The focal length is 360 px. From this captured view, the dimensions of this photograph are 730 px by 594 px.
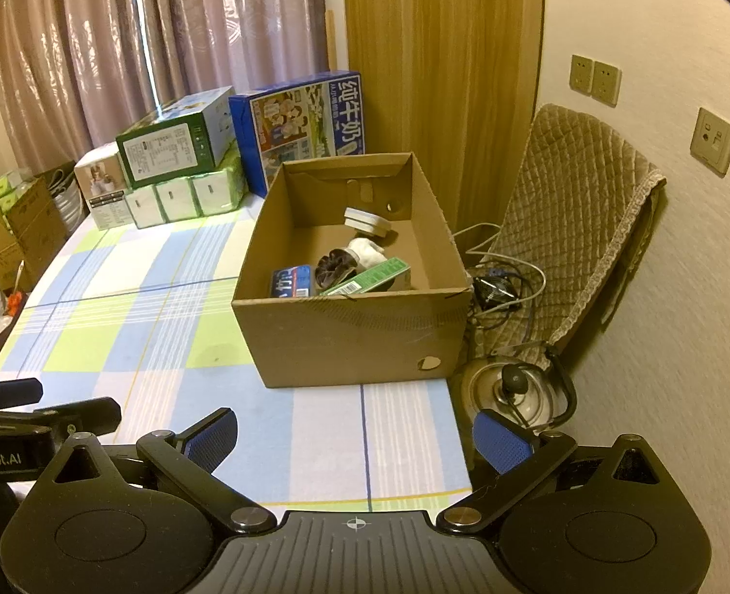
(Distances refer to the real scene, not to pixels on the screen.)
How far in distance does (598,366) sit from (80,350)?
105.8cm

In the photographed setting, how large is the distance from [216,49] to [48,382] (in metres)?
1.504

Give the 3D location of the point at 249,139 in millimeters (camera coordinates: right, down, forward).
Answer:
(-225, -315, 646)

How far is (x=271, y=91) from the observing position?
597 millimetres

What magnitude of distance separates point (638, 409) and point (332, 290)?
679 millimetres

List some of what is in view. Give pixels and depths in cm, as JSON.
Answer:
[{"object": "green packet", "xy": [371, 278], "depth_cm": 43.8}, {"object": "white case", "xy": [366, 220], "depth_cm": 54.9}, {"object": "dark scrunchie", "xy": [332, 268], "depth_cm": 45.9}]

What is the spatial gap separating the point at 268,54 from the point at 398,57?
0.940 metres

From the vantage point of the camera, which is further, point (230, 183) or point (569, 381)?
point (230, 183)

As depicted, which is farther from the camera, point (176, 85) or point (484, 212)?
point (176, 85)

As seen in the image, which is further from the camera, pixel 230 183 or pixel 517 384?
pixel 230 183

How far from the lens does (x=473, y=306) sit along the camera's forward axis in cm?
93.2

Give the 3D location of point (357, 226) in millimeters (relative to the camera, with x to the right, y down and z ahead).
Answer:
(-12, -109, 559)

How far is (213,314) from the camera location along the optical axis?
0.489 meters

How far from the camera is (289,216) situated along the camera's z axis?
58.9 cm

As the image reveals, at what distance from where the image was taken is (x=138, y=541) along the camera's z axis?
0.040 m

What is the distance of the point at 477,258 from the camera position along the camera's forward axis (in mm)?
1088

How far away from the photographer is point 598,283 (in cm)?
60.6

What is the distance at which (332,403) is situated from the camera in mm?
377
